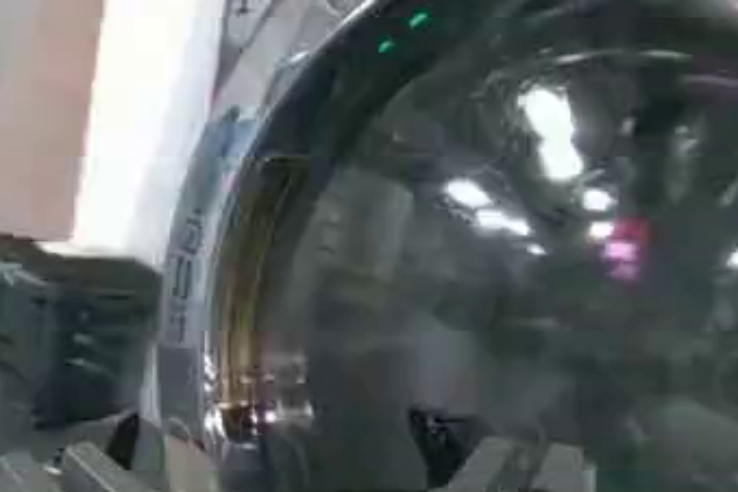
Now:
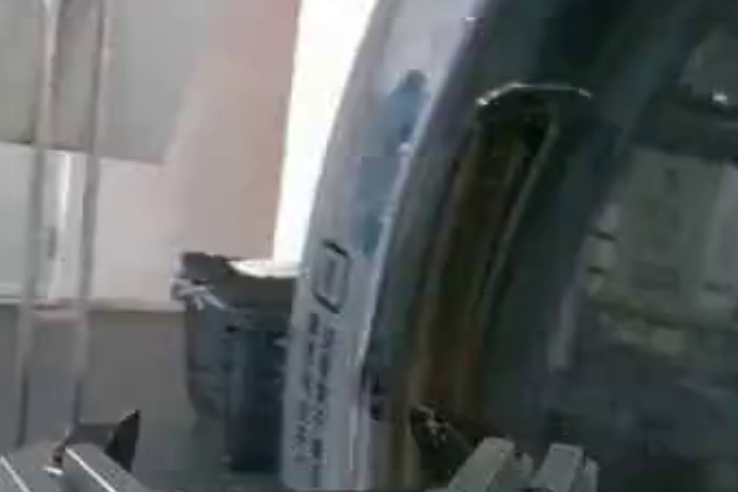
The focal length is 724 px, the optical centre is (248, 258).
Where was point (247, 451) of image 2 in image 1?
[54, 411]
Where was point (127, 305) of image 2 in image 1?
out of view
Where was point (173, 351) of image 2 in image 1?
out of view
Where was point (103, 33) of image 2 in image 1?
out of view
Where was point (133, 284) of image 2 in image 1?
out of view
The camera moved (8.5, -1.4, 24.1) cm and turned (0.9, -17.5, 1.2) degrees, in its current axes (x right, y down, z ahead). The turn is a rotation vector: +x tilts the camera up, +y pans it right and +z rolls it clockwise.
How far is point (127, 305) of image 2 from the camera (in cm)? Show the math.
In image 1: out of view, so can't triangulate
Estimated depth ≈ 325.5 cm
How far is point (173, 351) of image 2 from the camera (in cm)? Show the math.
In image 1: out of view, so can't triangulate
Estimated depth ≈ 257.7 cm
